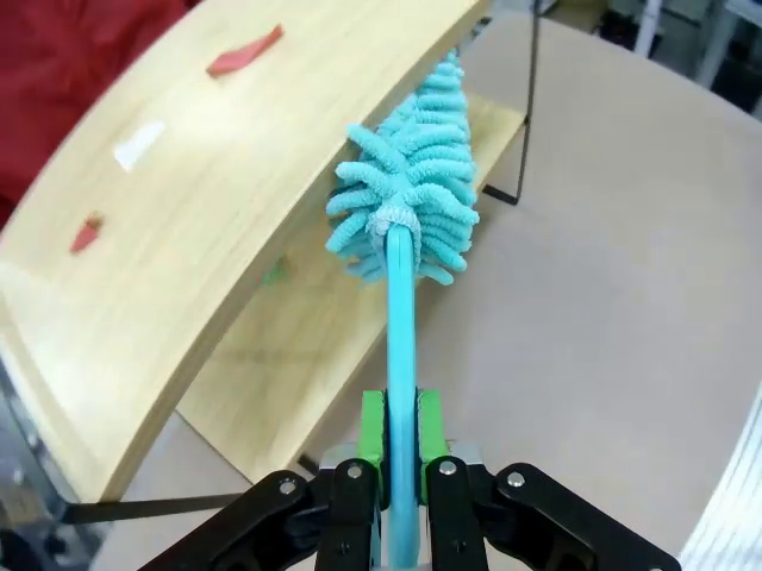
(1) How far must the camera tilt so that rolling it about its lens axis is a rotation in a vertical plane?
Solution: 66 deg
